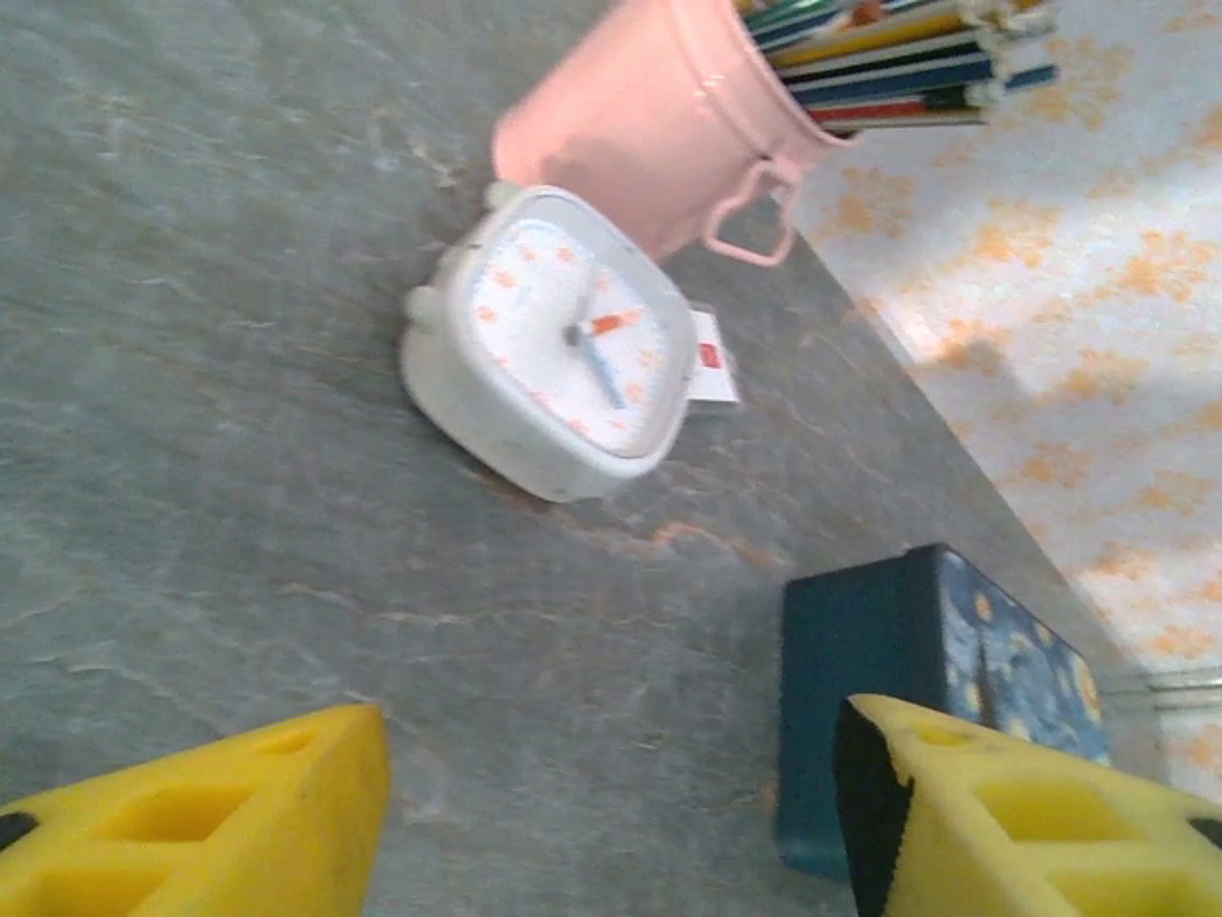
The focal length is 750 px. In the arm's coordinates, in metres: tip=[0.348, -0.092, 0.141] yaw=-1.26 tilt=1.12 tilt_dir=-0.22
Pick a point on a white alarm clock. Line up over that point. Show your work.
White alarm clock: pixel (548, 352)
Where the gripper would land: (229, 775)
Gap right in the image: about 0.059 m
Gap up in the image: about 0.125 m
Image right, in the arm's axes = (cos(yaw), sin(yaw)) = (cos(-1.26), sin(-1.26)) = (0.306, -0.952)
Image up, in the arm's axes = (-sin(yaw), cos(yaw)) = (0.952, 0.306)
Move = gap right * image right + gap up * image up = 0.059 * (0.306, -0.952) + 0.125 * (0.952, 0.306) = (0.137, -0.018) m
Goal = tip + move = (0.348, -0.092) + (0.137, -0.018) = (0.485, -0.110) m
Distance to move = sqrt(0.137^2 + (-0.018)^2) = 0.138 m
Lined up to begin with (within 0.02 m)? 0.138 >= 0.02, so no
